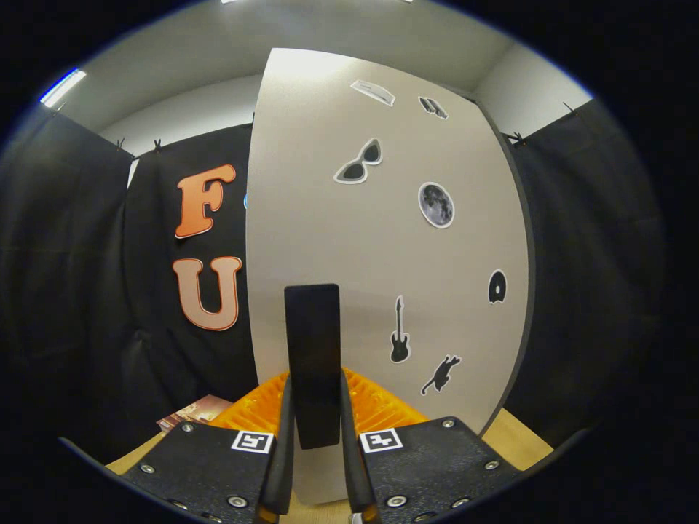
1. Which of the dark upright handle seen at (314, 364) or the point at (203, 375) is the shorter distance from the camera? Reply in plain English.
Between the point at (203, 375) and the dark upright handle seen at (314, 364), the nearer to the camera turns out to be the dark upright handle seen at (314, 364).
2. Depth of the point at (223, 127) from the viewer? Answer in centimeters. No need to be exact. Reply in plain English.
The z-distance from the camera to the point at (223, 127) is 82 cm.
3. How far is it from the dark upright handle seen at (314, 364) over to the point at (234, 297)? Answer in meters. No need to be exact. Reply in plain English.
Straight-line distance, the dark upright handle seen at (314, 364) to the point at (234, 297): 0.70 m.
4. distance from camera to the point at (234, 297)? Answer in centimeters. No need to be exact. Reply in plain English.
The z-distance from the camera to the point at (234, 297) is 73 cm.
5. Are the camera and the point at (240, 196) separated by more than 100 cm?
No.
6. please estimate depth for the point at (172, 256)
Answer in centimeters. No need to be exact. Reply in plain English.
The point at (172, 256) lies at roughly 73 cm from the camera.
